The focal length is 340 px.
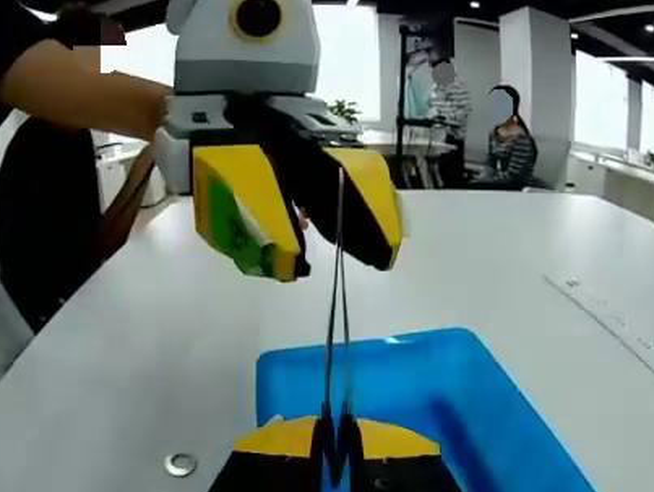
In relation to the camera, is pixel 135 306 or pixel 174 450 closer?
pixel 174 450

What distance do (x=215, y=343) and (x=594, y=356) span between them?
1.056 feet

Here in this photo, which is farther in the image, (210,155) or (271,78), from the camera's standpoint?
(271,78)

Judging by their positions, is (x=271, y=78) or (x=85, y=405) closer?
(x=271, y=78)

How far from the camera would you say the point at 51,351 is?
9.27 inches

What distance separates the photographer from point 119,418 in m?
0.179

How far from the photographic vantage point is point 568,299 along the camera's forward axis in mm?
300

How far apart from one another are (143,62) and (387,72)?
3.327 meters

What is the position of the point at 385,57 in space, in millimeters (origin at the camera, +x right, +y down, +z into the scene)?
(741, -2489, 3980)

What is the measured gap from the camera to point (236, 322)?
0.958ft

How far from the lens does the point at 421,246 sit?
451 mm

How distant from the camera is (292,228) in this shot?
8.4 centimetres

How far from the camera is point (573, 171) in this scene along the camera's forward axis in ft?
8.501

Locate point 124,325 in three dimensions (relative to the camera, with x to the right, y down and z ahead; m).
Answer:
(-0.197, 0.074, 0.283)

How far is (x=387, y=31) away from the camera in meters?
3.868

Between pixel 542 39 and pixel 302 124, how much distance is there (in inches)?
178.77

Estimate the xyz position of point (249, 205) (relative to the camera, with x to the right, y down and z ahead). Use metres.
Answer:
(-0.020, -0.011, 0.086)

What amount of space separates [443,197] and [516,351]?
52.6cm

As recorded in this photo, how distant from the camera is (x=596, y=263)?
375mm

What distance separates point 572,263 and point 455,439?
1.143 ft

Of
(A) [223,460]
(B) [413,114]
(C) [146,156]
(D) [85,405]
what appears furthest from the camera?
(B) [413,114]

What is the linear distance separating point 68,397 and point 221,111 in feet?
0.773

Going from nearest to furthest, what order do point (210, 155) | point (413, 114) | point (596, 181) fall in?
point (210, 155) → point (413, 114) → point (596, 181)
